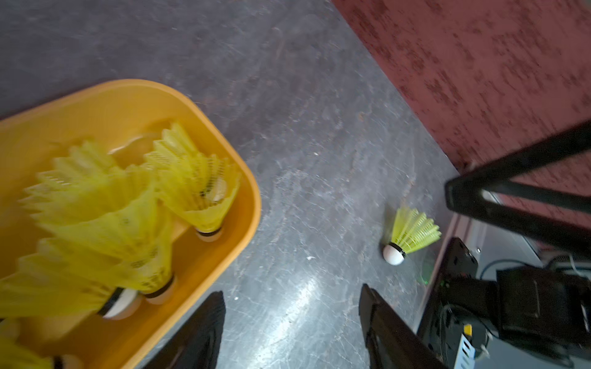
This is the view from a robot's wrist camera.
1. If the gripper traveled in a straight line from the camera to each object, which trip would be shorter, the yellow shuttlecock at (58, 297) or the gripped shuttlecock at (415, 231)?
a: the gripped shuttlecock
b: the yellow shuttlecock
b
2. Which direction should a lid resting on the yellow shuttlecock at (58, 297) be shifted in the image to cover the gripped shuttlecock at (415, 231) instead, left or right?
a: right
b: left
a
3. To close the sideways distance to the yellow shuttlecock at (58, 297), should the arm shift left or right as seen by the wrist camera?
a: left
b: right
a
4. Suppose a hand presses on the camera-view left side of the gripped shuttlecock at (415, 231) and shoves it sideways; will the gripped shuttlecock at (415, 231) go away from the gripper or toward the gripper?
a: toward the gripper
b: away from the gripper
b
